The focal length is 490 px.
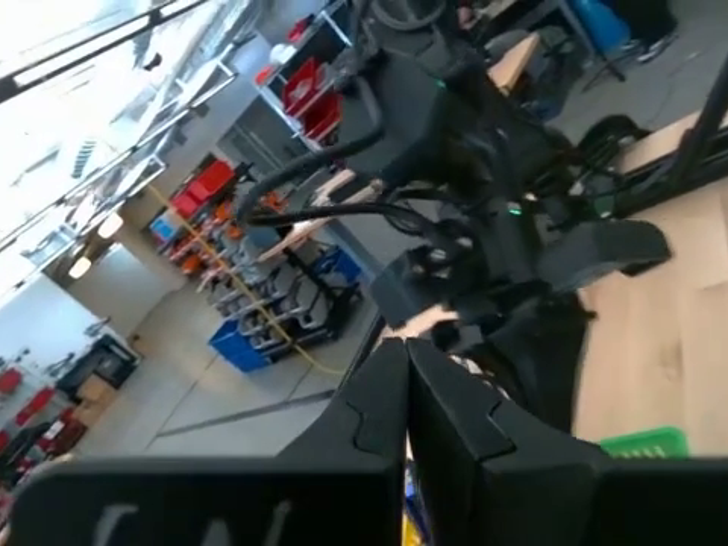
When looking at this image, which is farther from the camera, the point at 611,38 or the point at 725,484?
the point at 611,38

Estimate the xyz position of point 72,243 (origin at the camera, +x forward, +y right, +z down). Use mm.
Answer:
(5080, -3047, -308)

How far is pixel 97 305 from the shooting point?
5194 millimetres

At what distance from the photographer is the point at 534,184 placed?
2.067ft

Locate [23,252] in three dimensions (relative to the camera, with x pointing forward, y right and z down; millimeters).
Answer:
(4897, -3436, -206)

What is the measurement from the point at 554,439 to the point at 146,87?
18.804ft

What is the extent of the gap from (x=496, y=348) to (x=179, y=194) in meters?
3.199

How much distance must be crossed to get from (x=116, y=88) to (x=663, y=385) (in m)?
5.516

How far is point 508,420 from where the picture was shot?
0.222ft

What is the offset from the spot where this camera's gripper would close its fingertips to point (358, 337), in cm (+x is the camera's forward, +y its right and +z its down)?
(306.9, -4.5, 39.7)

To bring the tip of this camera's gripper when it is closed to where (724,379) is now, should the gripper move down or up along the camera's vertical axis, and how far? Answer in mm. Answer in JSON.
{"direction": "down", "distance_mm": 61}

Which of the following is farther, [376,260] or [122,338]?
[122,338]

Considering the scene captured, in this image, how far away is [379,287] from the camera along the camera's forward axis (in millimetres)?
276

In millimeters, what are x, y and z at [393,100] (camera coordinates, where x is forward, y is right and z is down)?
(254, 15, -89)

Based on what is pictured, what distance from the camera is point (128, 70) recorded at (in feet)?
15.701

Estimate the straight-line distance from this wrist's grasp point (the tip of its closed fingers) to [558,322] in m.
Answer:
0.178

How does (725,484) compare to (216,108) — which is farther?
(216,108)

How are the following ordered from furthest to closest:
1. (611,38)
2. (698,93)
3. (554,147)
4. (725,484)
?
(611,38)
(698,93)
(554,147)
(725,484)

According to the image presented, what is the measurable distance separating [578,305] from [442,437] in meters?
0.217

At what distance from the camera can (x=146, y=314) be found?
551.8 centimetres

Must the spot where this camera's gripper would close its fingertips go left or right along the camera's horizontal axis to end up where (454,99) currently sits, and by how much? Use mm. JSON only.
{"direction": "right", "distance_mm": 36}

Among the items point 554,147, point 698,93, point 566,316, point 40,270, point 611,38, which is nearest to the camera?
point 566,316

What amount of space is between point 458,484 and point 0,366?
5.958m

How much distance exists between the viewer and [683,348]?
416 millimetres

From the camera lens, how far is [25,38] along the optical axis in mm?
3276

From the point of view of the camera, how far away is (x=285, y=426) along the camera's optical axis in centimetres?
296.7

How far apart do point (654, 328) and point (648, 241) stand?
0.917ft
